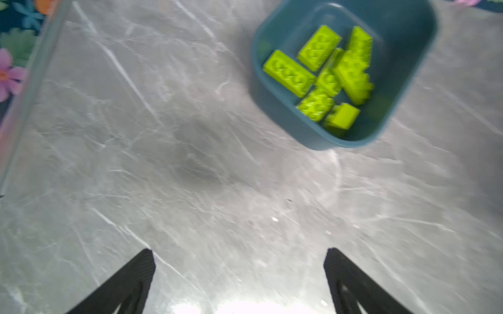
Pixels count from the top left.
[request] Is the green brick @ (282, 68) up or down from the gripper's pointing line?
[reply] Up.
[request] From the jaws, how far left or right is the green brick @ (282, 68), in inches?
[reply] 2.3 inches right.
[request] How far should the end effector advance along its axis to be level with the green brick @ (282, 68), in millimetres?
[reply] 206 millimetres.
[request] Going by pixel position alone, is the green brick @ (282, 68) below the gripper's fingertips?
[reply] No.
